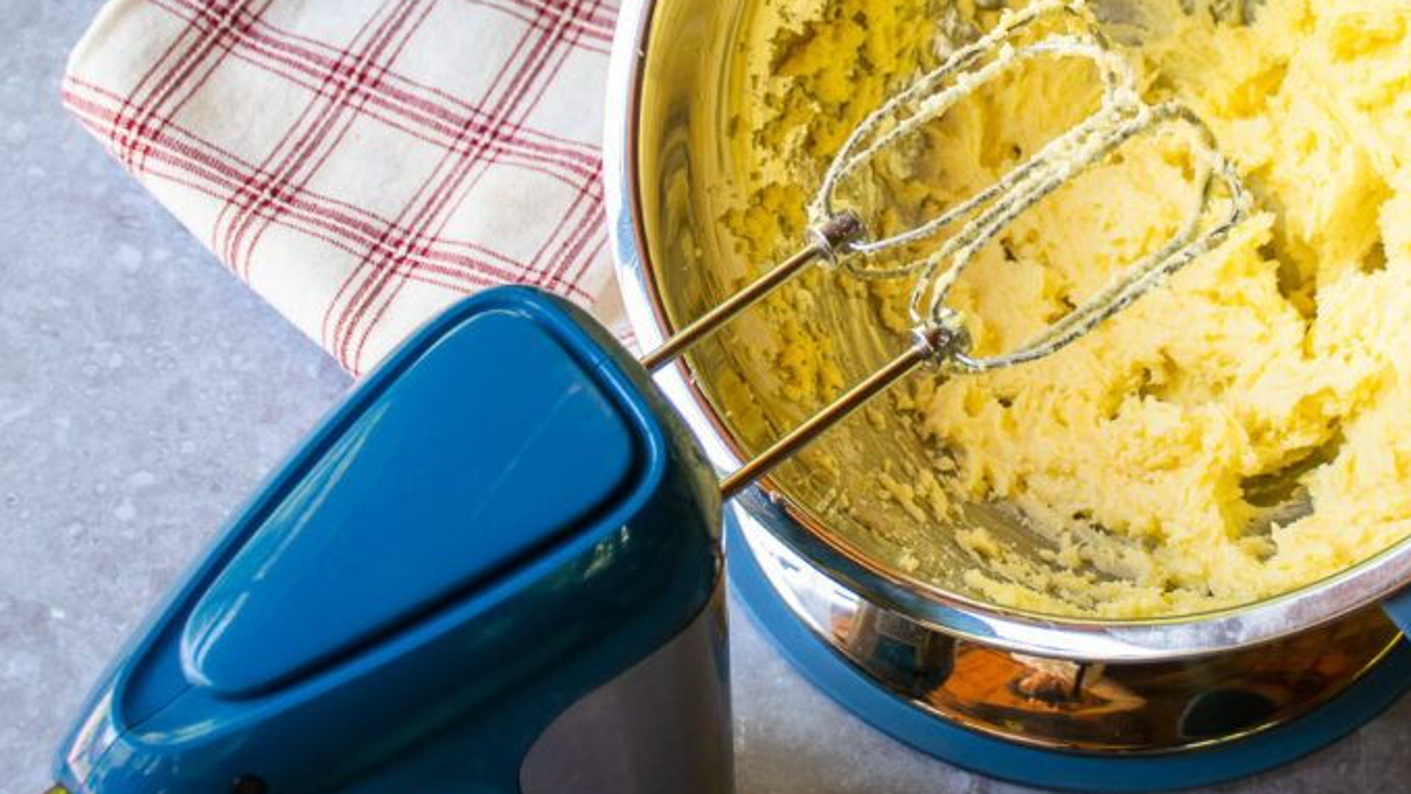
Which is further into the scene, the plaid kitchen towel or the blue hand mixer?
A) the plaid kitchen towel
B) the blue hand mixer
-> A
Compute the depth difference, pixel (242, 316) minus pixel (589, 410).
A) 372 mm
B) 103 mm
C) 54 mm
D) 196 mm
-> D
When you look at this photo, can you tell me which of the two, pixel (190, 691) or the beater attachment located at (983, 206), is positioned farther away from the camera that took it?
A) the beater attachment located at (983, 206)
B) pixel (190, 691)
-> A
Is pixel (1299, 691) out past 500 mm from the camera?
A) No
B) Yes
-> B
